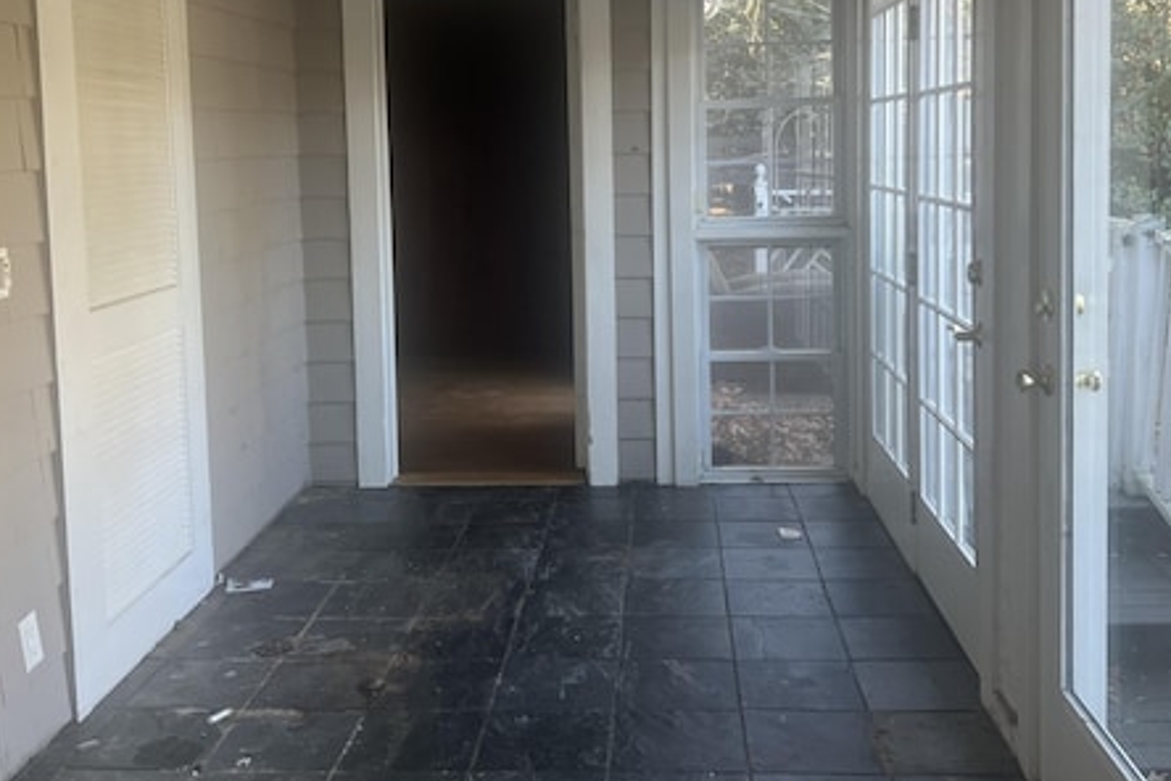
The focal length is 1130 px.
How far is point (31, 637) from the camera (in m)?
2.62
